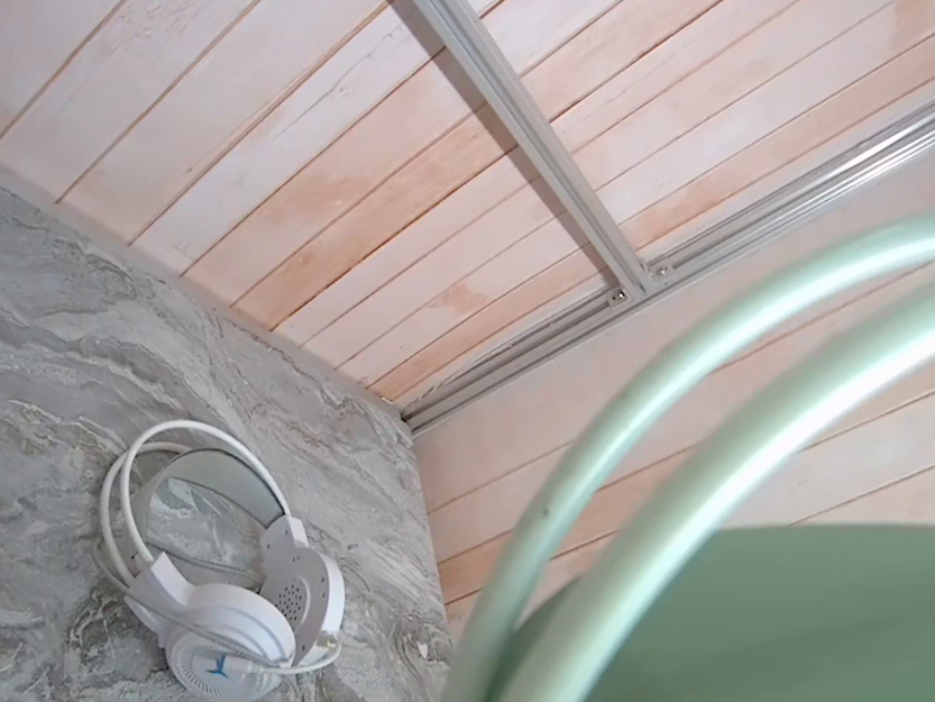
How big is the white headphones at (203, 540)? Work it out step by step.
Physical span ≈ 23.6 cm
Endpoints: (138, 437), (289, 673)
Apparent span = √((289 − 138)² + (673 − 437)²) = 280 px
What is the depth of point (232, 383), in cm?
79.1
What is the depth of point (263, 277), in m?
0.86
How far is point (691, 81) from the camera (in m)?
0.77
